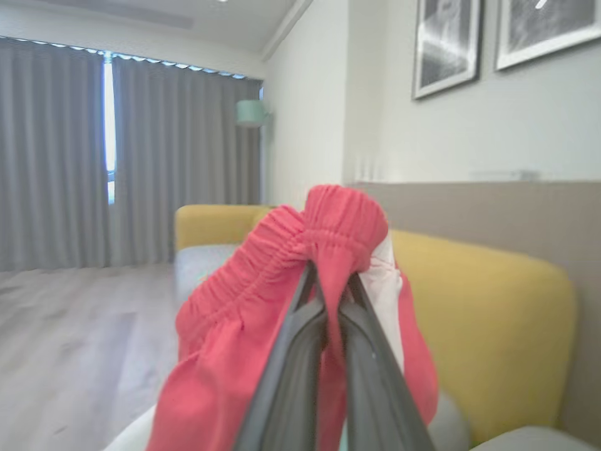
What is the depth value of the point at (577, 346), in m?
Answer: Depth: 0.722m.
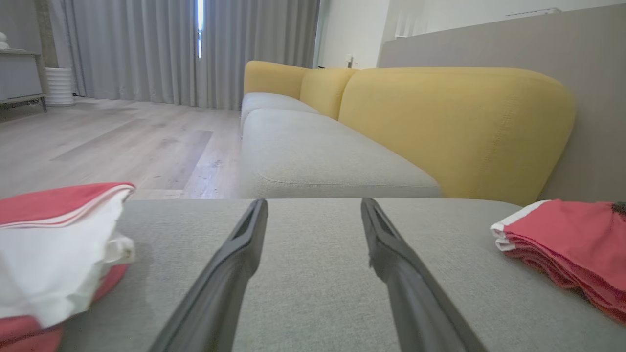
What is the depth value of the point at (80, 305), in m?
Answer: Depth: 0.118m.
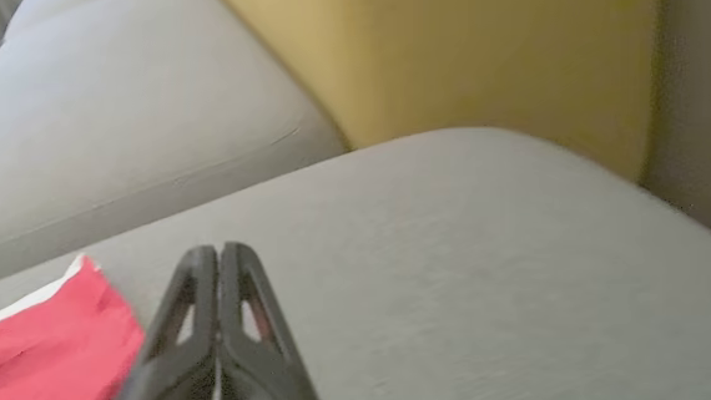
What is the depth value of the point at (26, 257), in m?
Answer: Depth: 0.572m.
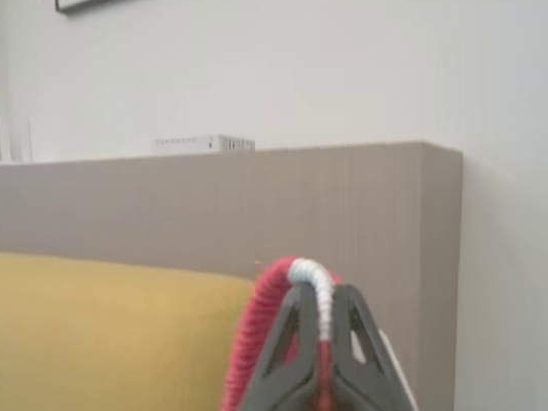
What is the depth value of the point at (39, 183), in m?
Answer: Depth: 1.298m.
